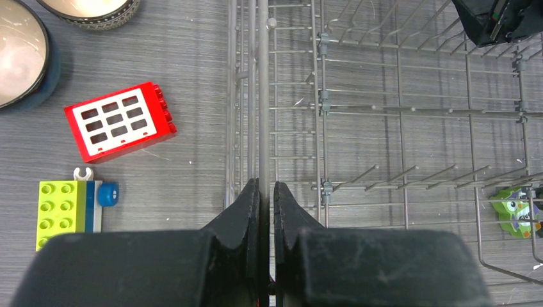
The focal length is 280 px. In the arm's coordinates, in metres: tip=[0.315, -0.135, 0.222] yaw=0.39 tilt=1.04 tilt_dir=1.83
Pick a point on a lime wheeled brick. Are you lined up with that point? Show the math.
Lime wheeled brick: pixel (63, 194)
Spot straight below the gripper: (236, 194)
Offset right in the image ≈ -0.166 m
Offset up in the image ≈ -0.002 m
Image right, in the arm's axes = (cos(yaw), sin(yaw)) = (cos(0.39), sin(0.39)) = (0.925, 0.380)
Image up, in the arm's axes = (-sin(yaw), cos(yaw)) = (-0.380, 0.925)
Move = offset right × image right + offset up × image up = -0.166 × (0.925, 0.380) + (-0.002) × (-0.380, 0.925) = (-0.153, -0.065) m
New position = tip + move = (0.315, -0.135) + (-0.153, -0.065) = (0.162, -0.200) m
Distance to move = √((-0.153)² + (-0.065)²) = 0.166 m
Lined up (within 0.02 m)? 0.166 ≥ 0.02, so no
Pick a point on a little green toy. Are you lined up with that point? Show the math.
Little green toy: pixel (513, 208)
Spot straight below the gripper: (236, 194)
Offset right in the image ≈ 0.402 m
Offset up in the image ≈ -0.022 m
Image right, in the arm's axes = (cos(yaw), sin(yaw)) = (cos(0.39), sin(0.39)) = (0.925, 0.380)
Image up, in the arm's axes = (-sin(yaw), cos(yaw)) = (-0.380, 0.925)
Move = offset right × image right + offset up × image up = 0.402 × (0.925, 0.380) + (-0.022) × (-0.380, 0.925) = (0.380, 0.132) m
New position = tip + move = (0.315, -0.135) + (0.380, 0.132) = (0.695, -0.003) m
Distance to move = √(0.380² + 0.132²) = 0.402 m
Lined up (within 0.02 m)? 0.402 ≥ 0.02, so no
